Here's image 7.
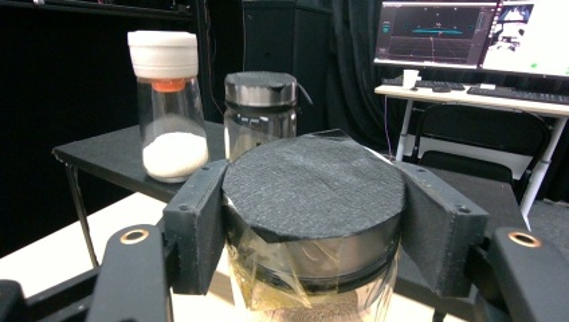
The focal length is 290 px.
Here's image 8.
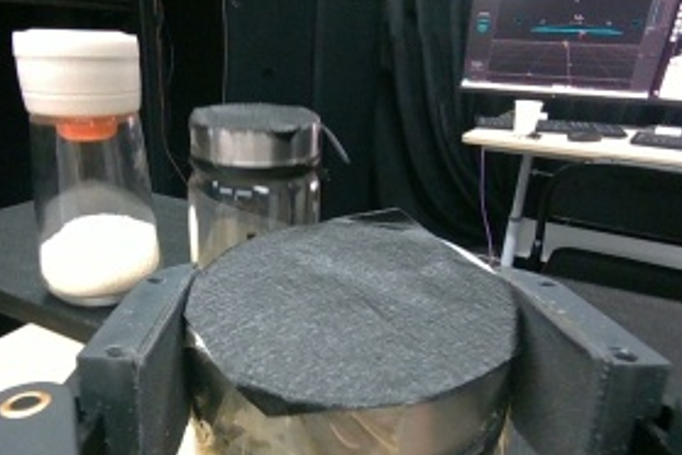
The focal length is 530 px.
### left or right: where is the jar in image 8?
Left

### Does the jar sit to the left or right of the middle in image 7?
Left

